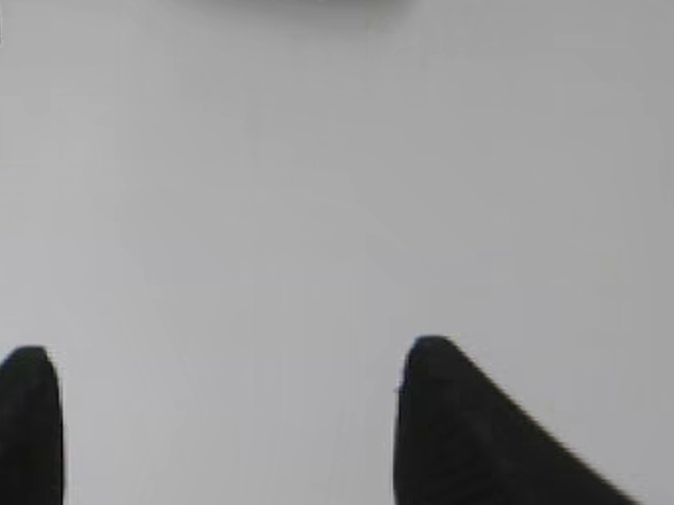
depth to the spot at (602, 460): 36 cm
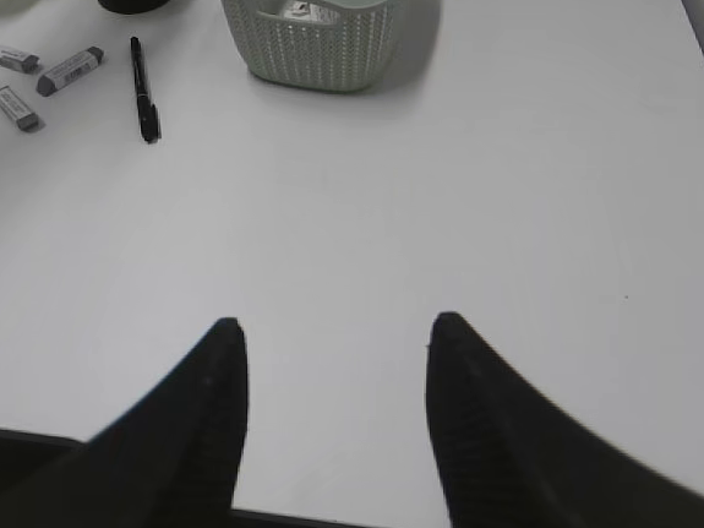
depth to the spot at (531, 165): 46 cm
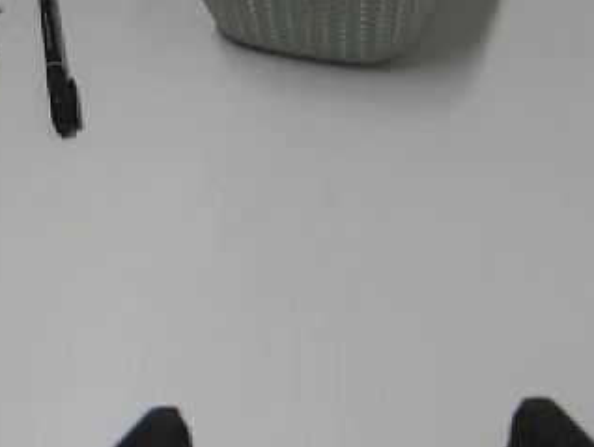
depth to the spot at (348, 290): 42 cm
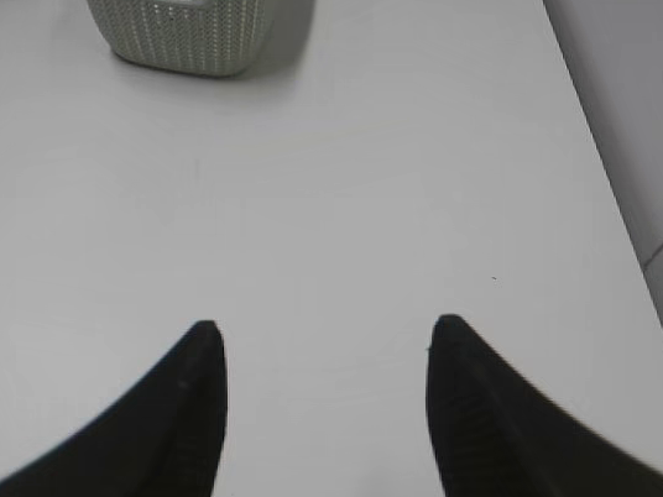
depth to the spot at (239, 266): 39 cm
